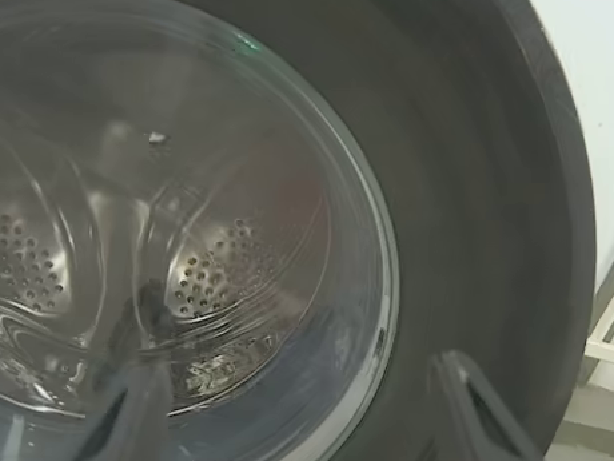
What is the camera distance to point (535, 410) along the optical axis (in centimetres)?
32.5

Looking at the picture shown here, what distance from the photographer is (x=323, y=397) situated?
401 millimetres

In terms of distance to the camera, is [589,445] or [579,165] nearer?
[579,165]

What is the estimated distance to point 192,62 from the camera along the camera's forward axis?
1.100 feet

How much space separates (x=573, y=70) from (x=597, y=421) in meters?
1.452

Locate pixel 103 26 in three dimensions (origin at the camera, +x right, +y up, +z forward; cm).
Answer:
(-9.6, 9.6, 32.2)

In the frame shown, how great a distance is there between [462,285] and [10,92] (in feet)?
0.829

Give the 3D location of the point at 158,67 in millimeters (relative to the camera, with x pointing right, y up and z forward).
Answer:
(-73, 80, 337)

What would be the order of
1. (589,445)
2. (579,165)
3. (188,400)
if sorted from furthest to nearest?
(589,445), (188,400), (579,165)

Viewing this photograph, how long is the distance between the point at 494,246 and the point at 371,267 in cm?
7.4

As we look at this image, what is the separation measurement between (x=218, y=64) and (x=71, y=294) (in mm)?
163

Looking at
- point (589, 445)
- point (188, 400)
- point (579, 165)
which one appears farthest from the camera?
point (589, 445)

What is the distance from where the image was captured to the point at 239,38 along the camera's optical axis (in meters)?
0.324

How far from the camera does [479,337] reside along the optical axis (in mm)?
346

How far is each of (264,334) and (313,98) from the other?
15.6 cm

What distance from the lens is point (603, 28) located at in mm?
372

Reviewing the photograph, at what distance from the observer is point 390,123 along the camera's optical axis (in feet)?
1.077

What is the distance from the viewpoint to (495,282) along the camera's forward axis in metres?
0.335

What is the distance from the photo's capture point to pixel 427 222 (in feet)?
1.133

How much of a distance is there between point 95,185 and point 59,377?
127 millimetres

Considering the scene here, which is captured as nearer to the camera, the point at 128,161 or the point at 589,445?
the point at 128,161

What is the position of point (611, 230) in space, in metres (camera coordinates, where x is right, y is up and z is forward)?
(0.196, -0.001, 0.412)
